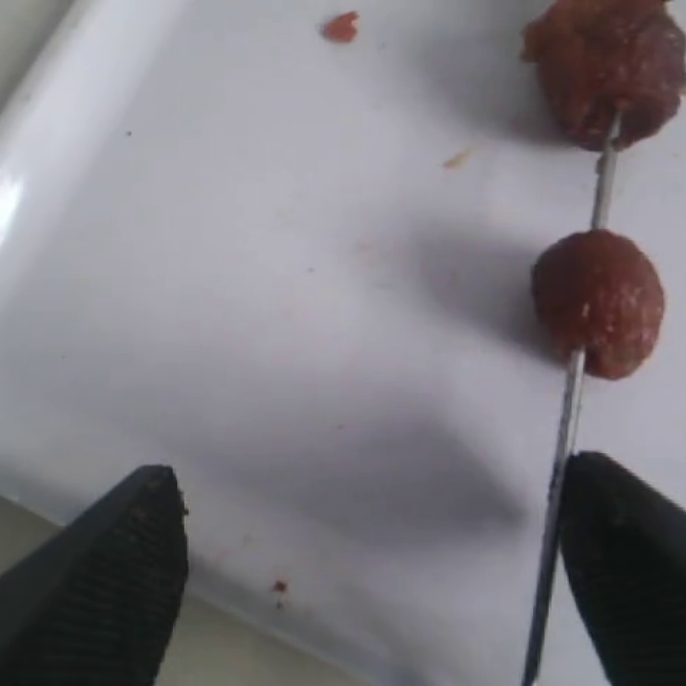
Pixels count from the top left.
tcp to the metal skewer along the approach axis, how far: Approximately 1.7 inches.
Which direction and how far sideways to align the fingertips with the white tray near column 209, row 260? Left 1.3 inches.
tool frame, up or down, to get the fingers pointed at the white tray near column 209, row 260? Up.
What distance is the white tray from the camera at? Approximately 6.0 inches.
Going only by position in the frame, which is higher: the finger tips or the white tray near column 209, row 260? The white tray near column 209, row 260.
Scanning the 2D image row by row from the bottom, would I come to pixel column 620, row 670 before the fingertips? Yes.
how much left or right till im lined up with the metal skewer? Right 1.9 inches.
